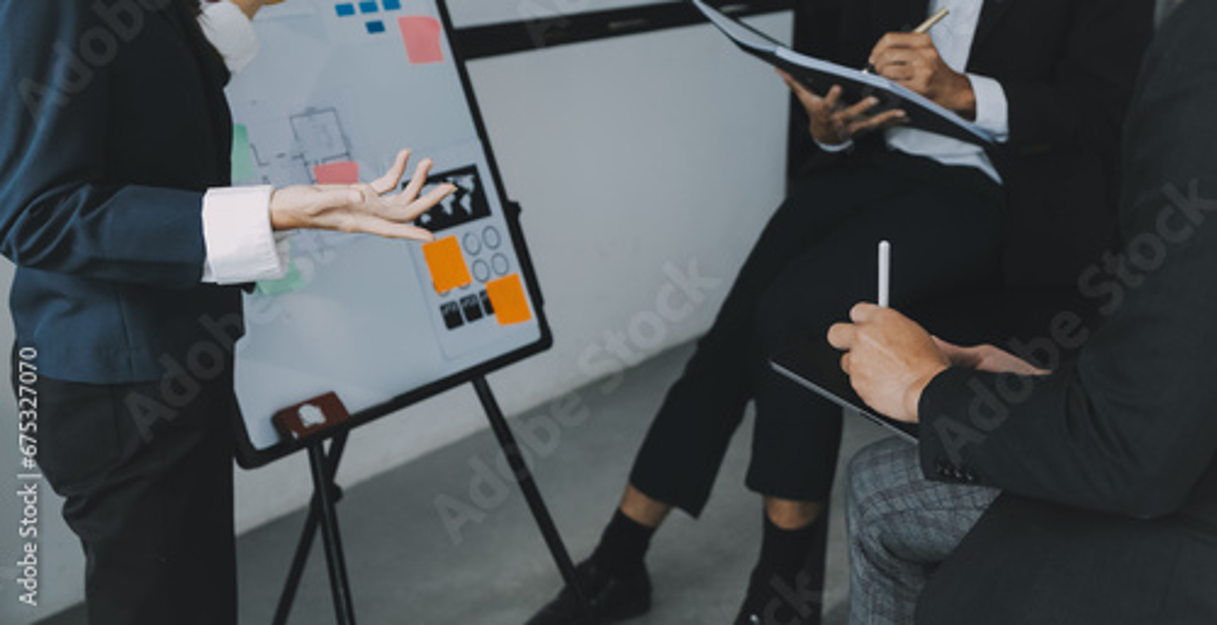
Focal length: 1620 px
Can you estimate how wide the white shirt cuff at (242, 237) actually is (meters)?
0.1 m
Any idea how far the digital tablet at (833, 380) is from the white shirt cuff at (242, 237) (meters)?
0.7 m
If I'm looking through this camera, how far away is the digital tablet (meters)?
1.9 m
